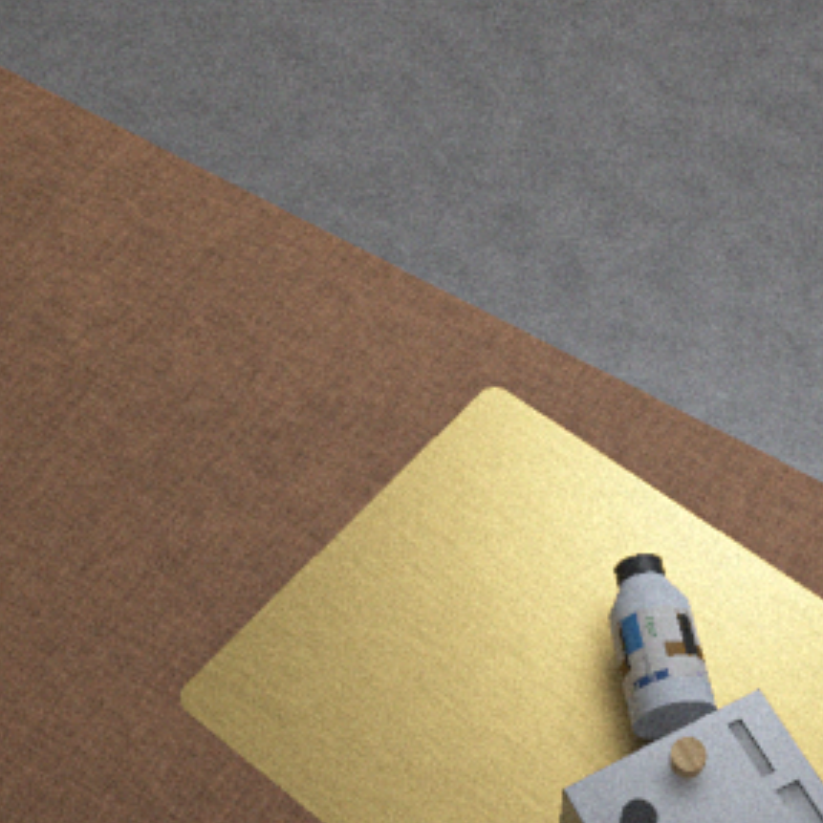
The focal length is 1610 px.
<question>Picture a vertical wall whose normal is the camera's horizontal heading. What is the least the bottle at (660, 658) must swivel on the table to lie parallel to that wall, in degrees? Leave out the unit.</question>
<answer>83</answer>
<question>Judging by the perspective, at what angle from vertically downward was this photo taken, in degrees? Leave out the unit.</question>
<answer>35</answer>
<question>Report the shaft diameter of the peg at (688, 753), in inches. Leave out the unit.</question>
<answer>0.8</answer>
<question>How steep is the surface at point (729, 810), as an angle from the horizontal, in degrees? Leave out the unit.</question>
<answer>0</answer>
